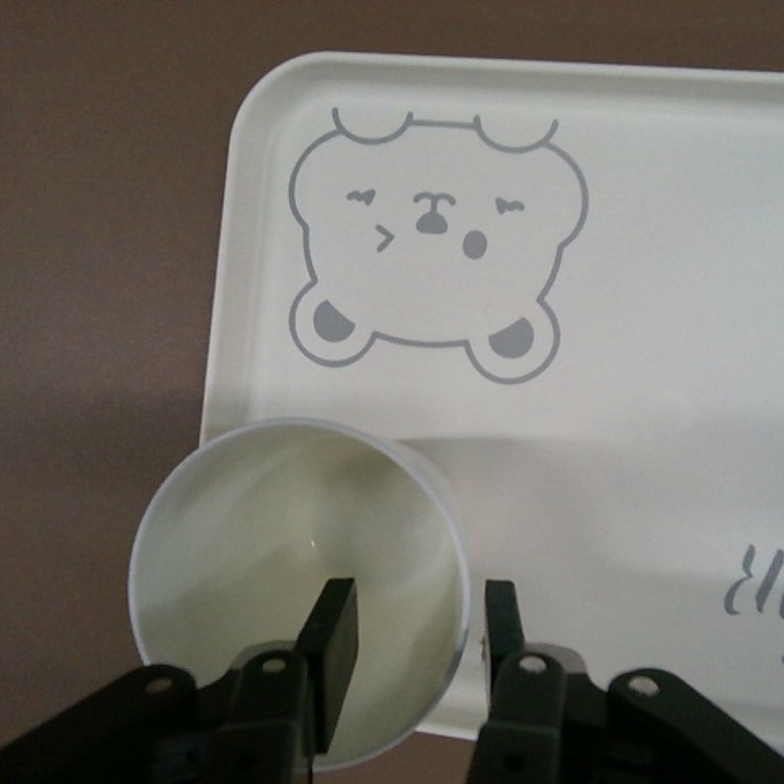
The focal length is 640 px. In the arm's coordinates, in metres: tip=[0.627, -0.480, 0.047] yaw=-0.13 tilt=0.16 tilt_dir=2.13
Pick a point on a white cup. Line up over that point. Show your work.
White cup: at (286, 505)
Where the gripper would land: (424, 624)
Offset right in the image ≈ -0.047 m
Offset up in the image ≈ 0.030 m
Image right, in the arm's axes = (cos(yaw), sin(yaw)) = (cos(-0.13), sin(-0.13)) = (0.992, -0.130)
Image up, in the arm's axes = (-sin(yaw), cos(yaw)) = (0.130, 0.992)
Move = offset right × image right + offset up × image up = -0.047 × (0.992, -0.130) + 0.030 × (0.130, 0.992) = (-0.043, 0.036) m
Goal = tip + move = (0.627, -0.480) + (-0.043, 0.036) = (0.584, -0.444) m
Length of the move = √((-0.043)² + 0.036²) = 0.056 m
Lined up to begin with (within 0.02 m)? 0.056 ≥ 0.02, so no
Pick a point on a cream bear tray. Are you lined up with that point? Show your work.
Cream bear tray: at (660, 306)
Where the gripper would land: (424, 624)
Offset right in the image ≈ 0.074 m
Offset up in the image ≈ 0.092 m
Image right, in the arm's axes = (cos(yaw), sin(yaw)) = (cos(-0.13), sin(-0.13)) = (0.992, -0.130)
Image up, in the arm's axes = (-sin(yaw), cos(yaw)) = (0.130, 0.992)
Move = offset right × image right + offset up × image up = 0.074 × (0.992, -0.130) + 0.092 × (0.130, 0.992) = (0.085, 0.082) m
Goal = tip + move = (0.627, -0.480) + (0.085, 0.082) = (0.712, -0.398) m
Length of the move = √(0.085² + 0.082²) = 0.118 m
Lined up (within 0.02 m)? 0.118 ≥ 0.02, so no
